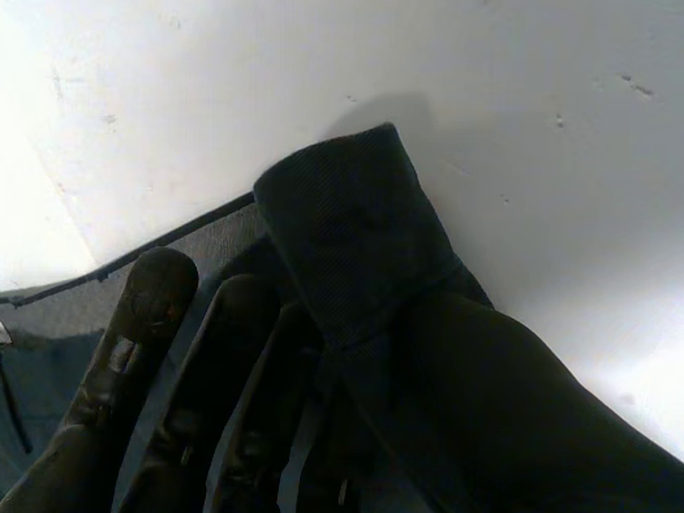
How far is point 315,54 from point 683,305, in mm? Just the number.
114
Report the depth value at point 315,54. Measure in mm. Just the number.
141
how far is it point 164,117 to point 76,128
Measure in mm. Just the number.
46
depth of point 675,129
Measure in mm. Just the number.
116
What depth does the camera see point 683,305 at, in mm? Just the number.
128
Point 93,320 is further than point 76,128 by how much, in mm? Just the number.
41
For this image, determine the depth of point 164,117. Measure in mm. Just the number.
171
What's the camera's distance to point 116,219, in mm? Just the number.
201
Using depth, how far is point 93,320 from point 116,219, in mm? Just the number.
60
